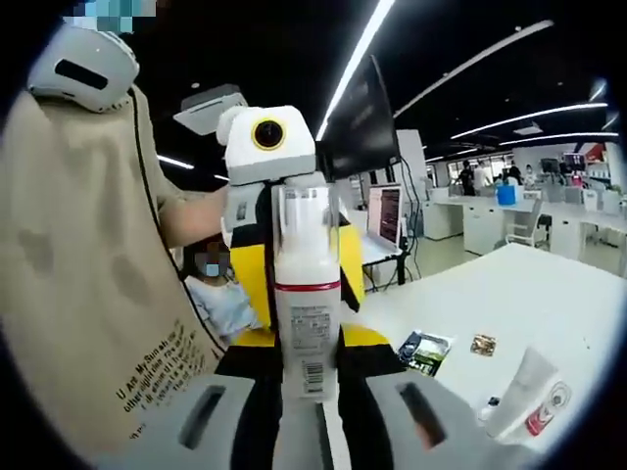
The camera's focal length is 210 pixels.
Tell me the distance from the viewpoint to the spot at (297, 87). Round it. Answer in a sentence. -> The scene depth at the spot at (297, 87) is 2.3 m.
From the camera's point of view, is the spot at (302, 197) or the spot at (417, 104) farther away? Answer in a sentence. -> For the spot at (417, 104) versus the spot at (302, 197), the deeper object is the spot at (417, 104).
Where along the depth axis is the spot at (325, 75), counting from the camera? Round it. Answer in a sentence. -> The depth of the spot at (325, 75) is 2.1 m.
